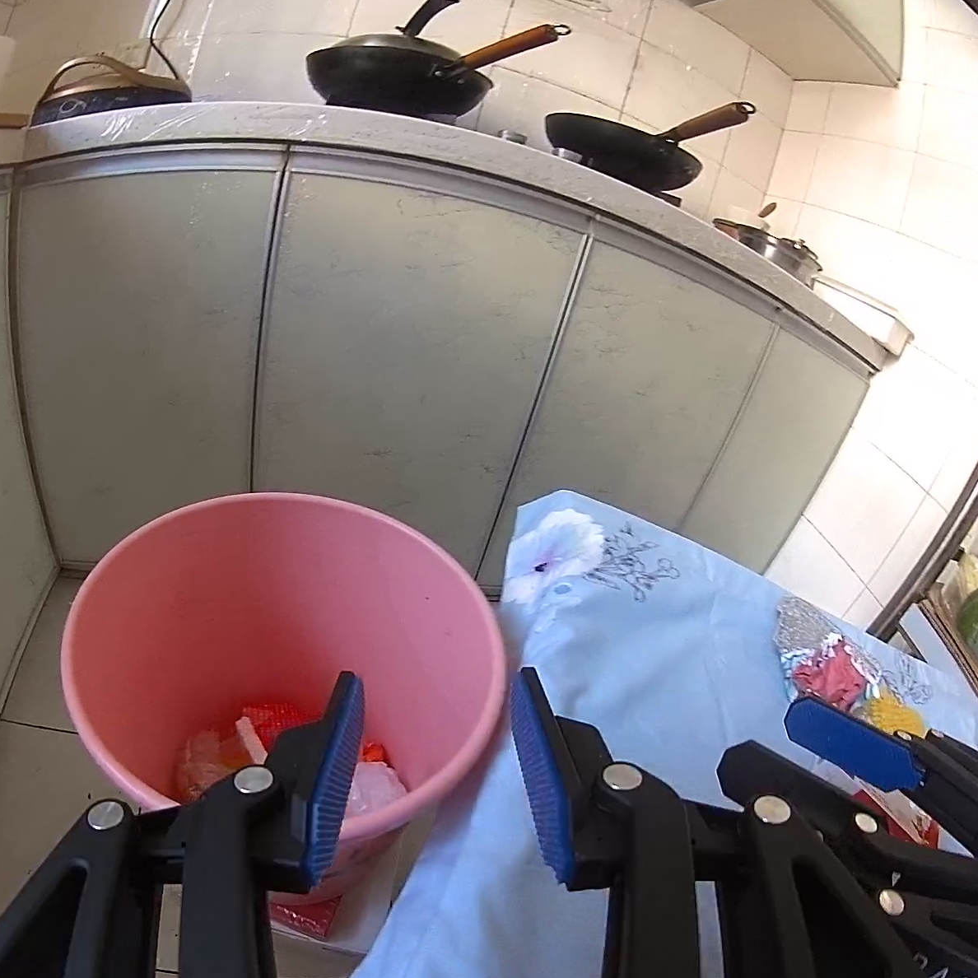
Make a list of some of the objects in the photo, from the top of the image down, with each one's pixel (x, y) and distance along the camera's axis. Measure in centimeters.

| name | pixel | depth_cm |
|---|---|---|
| black frying pan | [650, 162] | 61.8 |
| metal cooking pot | [794, 257] | 64.9 |
| pink plastic bucket | [208, 610] | 31.6 |
| crumpled pink silver wrapper | [806, 638] | 32.0 |
| white plastic bag | [374, 784] | 33.8 |

